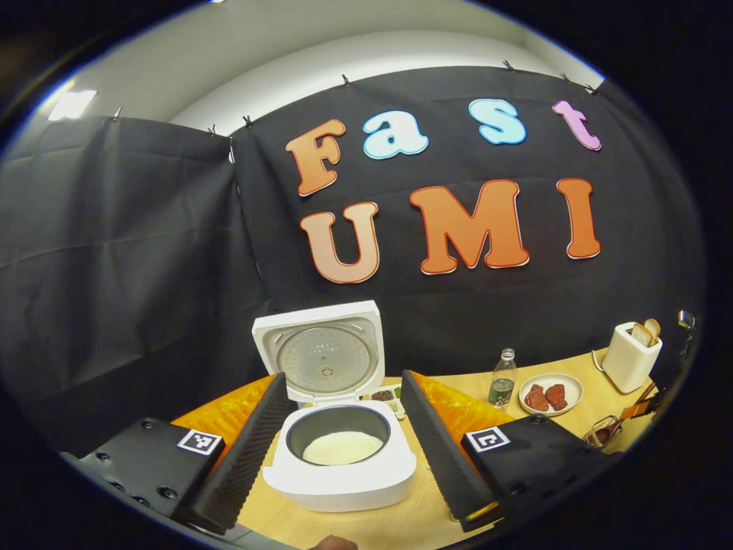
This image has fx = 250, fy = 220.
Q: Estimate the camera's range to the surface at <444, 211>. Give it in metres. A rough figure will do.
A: about 0.74 m
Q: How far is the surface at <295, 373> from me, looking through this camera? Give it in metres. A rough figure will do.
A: about 0.46 m
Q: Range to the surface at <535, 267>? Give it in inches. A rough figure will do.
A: about 25 in
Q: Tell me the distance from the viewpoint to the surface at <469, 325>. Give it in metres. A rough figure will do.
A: about 0.77 m
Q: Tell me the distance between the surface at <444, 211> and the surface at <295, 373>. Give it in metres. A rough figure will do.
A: about 0.68 m
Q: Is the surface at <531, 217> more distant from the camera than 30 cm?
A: yep
